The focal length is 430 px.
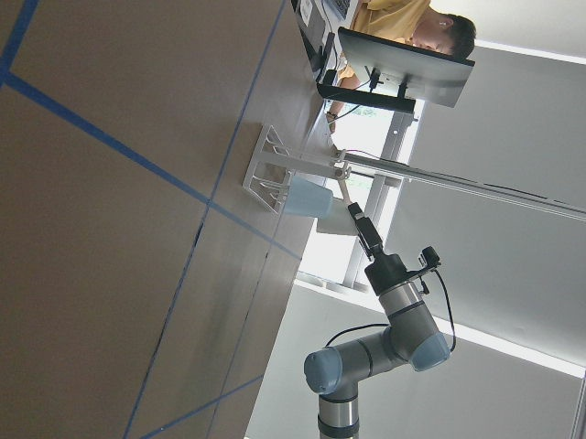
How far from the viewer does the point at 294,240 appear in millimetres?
1284

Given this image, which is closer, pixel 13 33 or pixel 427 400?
pixel 13 33

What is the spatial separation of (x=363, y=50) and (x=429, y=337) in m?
0.692

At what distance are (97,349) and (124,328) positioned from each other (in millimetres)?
48

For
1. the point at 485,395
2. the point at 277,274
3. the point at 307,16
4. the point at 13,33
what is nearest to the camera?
the point at 13,33

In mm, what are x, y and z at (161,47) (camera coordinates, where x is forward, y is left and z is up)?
(474, 147, 195)

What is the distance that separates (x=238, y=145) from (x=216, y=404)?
0.639 m

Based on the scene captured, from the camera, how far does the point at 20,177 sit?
0.352 m

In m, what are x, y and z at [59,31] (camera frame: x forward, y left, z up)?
(0.348, 0.192, 0.157)

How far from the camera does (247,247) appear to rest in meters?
0.918

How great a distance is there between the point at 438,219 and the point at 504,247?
1.288ft

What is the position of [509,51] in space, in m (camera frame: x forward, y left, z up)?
(2.634, -1.340, 1.059)

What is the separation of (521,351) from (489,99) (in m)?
1.499

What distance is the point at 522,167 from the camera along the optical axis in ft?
8.272

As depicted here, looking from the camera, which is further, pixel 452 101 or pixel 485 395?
pixel 485 395

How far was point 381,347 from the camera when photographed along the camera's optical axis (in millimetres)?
861

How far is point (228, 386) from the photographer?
1068 millimetres

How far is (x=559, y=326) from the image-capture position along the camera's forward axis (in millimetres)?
2299

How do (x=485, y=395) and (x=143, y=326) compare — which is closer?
(x=143, y=326)

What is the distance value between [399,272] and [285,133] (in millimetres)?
390

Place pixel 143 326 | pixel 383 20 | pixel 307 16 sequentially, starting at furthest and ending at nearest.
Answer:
pixel 383 20 > pixel 307 16 > pixel 143 326

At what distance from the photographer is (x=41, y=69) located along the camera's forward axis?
1.124 ft

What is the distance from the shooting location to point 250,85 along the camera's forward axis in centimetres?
70.9
